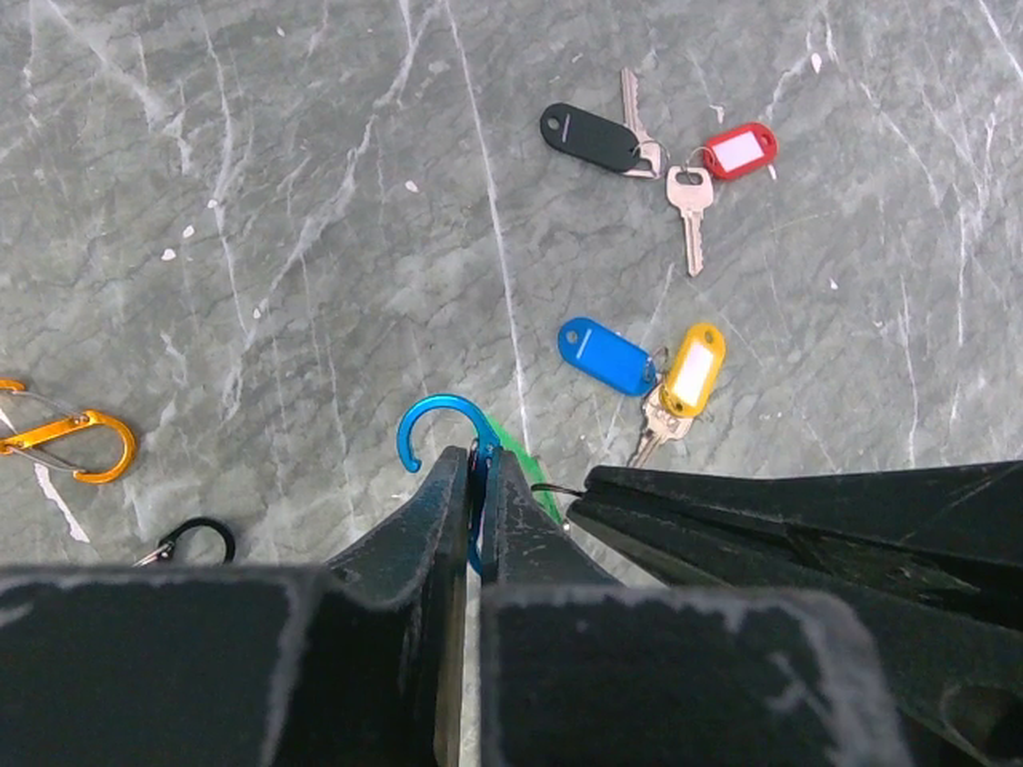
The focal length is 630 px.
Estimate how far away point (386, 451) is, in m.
0.24
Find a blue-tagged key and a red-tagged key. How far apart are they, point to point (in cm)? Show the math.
Blue-tagged key: at (592, 347), depth ≈ 26.9 cm
Red-tagged key: at (747, 147), depth ≈ 30.9 cm
Offset across the image ≈ 13.1 cm
Depth offset = 30.9 - 26.9 = 4.0 cm
Distance = √(offset across the image² + depth offset²) = √(13.1² + 4.0²) = 13.7 cm
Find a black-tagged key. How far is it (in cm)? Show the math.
Position in the image: (573, 131)
Edge pixels: (541, 118), (638, 156)
Size in the image = √((638 - 541)² + (156 - 118)²) = 104 px
Actual size ≈ 4.8 cm
Depth = focal length × actual size / size in the image = 630 × 4.8 / 104 = 29.1 cm
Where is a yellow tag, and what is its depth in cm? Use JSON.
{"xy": [688, 387], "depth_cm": 28.2}
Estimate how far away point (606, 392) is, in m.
0.27
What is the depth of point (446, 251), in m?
0.26
